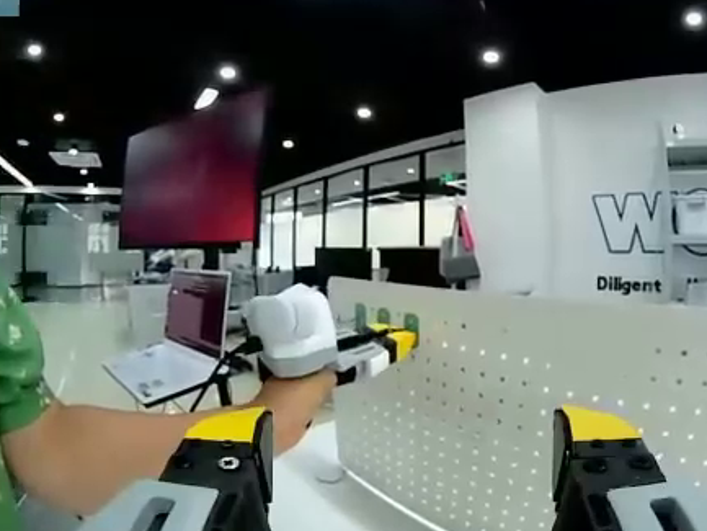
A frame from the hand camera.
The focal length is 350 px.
the plate located at (652,396) camera depth: 19.4 cm.
the laptop located at (178,340) distance from lens: 92.9 cm.
the spot at (175,118) depth estimate: 81.5 cm.
the spot at (513,92) depth beyond the spot at (413,422): 193.9 cm.
nearer of the spot at (658,407) and the spot at (226,479): The spot at (226,479).
the spot at (137,208) depth (from camera): 87.5 cm.
